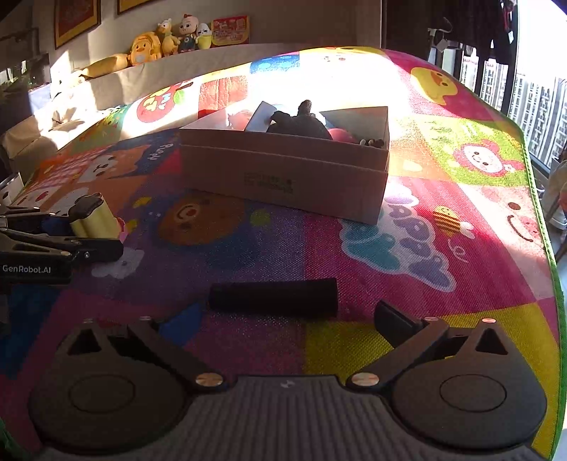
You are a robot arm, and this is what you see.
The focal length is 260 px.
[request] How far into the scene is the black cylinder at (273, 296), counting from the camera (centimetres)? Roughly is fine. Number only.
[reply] 15
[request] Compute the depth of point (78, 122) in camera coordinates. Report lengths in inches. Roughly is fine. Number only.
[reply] 48
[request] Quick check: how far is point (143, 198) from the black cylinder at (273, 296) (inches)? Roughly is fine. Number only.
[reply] 8
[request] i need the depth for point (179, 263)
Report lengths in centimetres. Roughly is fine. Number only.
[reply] 19
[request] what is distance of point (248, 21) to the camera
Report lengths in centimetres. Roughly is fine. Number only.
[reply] 122
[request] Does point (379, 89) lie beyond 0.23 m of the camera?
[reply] yep
